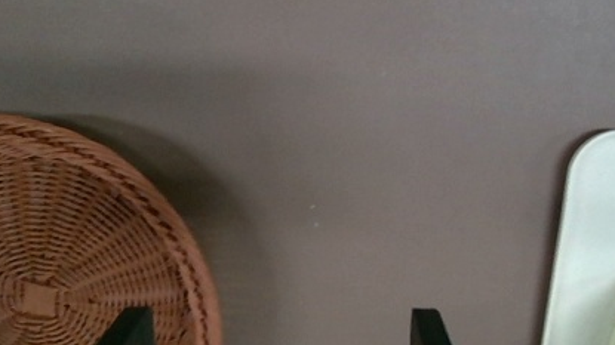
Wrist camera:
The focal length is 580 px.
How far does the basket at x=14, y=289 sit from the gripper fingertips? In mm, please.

356

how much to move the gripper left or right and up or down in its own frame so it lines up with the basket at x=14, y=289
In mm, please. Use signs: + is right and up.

(-224, -103)

